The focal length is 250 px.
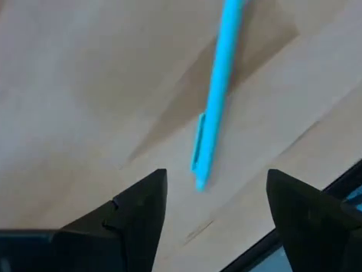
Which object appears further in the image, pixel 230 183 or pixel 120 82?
pixel 230 183

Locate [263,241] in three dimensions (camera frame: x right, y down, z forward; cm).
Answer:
(6.8, 8.6, 19.8)

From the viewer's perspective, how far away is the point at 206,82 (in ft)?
0.45

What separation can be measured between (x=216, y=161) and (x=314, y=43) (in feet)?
0.30

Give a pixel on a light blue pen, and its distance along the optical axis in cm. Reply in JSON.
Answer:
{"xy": [214, 99], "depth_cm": 14.1}

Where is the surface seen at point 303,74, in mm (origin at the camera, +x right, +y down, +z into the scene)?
(72, -36, 140)

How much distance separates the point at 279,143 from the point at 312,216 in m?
0.10

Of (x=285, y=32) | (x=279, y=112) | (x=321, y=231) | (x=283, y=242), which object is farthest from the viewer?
(x=279, y=112)

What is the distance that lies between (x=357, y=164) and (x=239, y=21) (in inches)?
5.36

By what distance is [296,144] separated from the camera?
16.1 centimetres

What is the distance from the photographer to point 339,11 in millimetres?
126

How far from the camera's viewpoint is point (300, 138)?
159 mm

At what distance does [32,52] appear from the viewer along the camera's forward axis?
4.96 inches

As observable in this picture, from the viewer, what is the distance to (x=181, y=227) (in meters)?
0.18

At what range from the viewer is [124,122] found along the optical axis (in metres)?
0.14

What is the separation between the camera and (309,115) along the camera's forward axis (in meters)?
0.15

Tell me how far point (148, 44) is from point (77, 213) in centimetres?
12.0

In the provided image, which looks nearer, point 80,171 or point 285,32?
point 285,32
